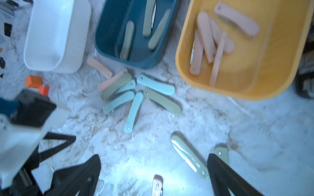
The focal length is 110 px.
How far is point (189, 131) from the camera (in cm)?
23.6
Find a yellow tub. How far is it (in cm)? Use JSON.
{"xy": [272, 59], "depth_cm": 18.8}
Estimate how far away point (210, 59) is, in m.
0.226
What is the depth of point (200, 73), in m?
0.237
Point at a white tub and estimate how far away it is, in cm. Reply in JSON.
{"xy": [56, 33], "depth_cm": 37.3}
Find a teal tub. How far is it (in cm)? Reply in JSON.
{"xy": [136, 47], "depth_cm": 28.8}
